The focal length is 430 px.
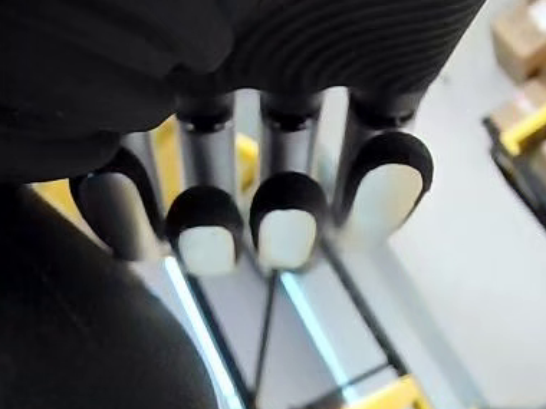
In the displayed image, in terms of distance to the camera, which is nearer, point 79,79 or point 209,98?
point 79,79

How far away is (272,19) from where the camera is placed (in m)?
0.079

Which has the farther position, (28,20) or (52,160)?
(52,160)

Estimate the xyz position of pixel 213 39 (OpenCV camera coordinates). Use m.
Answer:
(-0.009, -0.023, 0.066)

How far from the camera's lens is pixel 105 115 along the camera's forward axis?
0.062 m

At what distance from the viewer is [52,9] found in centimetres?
4.6

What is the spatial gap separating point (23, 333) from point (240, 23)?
58 mm

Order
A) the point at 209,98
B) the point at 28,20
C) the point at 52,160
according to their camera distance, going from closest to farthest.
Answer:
the point at 28,20 → the point at 52,160 → the point at 209,98

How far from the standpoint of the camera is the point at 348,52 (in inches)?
3.41

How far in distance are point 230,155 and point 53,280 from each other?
6.7 cm

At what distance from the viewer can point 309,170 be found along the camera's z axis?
0.419ft

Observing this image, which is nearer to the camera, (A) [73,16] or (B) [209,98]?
(A) [73,16]

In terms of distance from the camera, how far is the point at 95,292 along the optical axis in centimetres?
7.0

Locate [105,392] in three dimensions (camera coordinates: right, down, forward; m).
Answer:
(-0.025, 0.029, 0.061)

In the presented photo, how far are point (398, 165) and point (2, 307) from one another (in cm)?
8.0

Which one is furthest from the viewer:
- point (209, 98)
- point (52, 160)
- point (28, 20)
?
point (209, 98)

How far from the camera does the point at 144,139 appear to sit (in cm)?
10.0

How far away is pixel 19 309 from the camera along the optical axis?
5.9 cm

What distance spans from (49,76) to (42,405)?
4.2 cm

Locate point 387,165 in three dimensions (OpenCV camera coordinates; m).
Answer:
(0.024, -0.008, 0.099)

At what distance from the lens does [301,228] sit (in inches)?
4.29

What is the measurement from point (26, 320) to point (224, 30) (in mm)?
51

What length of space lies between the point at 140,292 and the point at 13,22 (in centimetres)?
4.9
